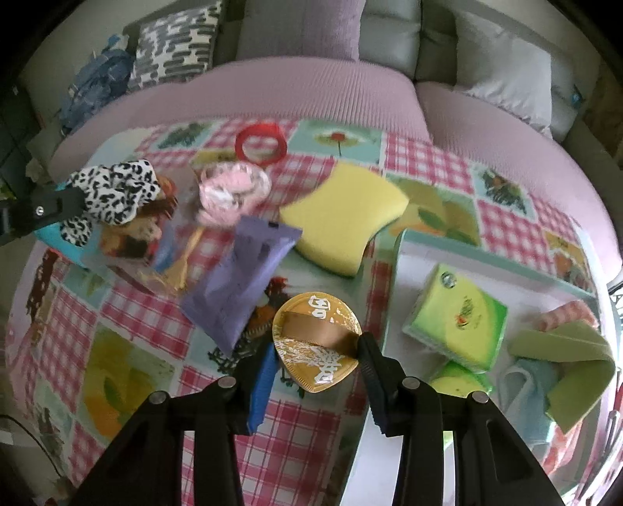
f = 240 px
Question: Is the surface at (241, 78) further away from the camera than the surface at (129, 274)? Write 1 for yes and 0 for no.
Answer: 1

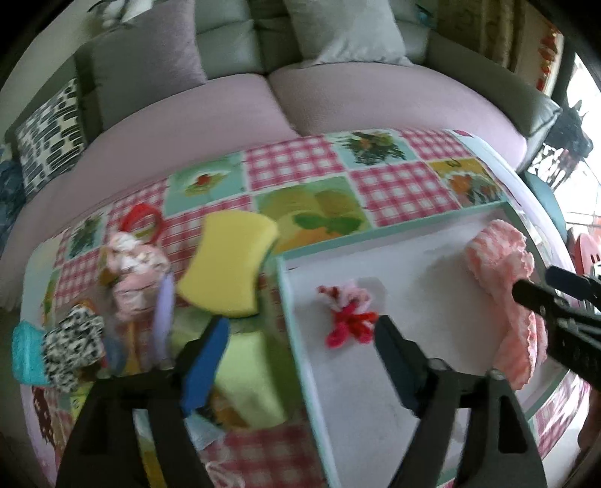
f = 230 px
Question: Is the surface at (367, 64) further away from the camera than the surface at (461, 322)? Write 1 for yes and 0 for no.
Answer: 1

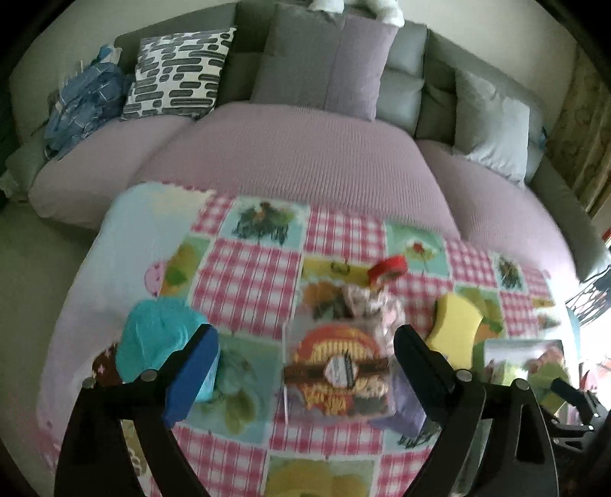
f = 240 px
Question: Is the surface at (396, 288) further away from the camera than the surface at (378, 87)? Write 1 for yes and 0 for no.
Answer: 0

